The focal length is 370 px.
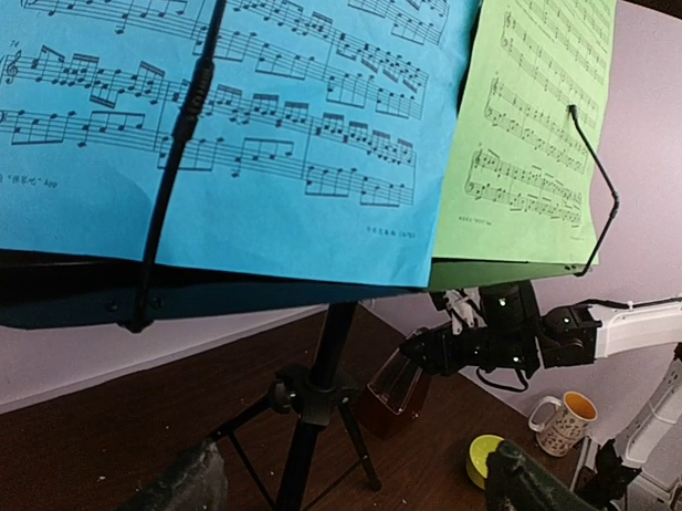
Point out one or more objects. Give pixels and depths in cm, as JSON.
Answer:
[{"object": "green sheet", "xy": [530, 138], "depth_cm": 21.4}, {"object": "blue sheet", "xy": [244, 127], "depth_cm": 12.3}, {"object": "stand", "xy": [308, 404], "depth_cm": 26.6}]

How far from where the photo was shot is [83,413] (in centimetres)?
45.8

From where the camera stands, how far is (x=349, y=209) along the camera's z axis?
147 millimetres

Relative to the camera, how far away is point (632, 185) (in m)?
0.573

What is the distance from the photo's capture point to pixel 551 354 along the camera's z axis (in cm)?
39.5

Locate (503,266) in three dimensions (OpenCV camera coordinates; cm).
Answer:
(10.0, 0.6, 21.5)

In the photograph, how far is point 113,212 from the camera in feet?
0.342

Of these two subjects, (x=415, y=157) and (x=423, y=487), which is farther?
(x=423, y=487)

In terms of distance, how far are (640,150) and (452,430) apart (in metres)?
0.673

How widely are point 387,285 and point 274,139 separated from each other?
7.1cm

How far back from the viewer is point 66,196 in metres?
0.095

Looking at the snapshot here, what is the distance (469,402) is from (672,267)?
0.522 m

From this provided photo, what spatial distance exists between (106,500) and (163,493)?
0.483 metres

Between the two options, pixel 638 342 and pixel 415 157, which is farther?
pixel 638 342

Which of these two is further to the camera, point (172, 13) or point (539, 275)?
point (539, 275)

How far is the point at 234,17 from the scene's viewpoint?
10.9 centimetres

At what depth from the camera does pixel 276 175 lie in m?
0.131

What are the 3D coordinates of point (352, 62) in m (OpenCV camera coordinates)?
(0.004, -0.078, 0.137)
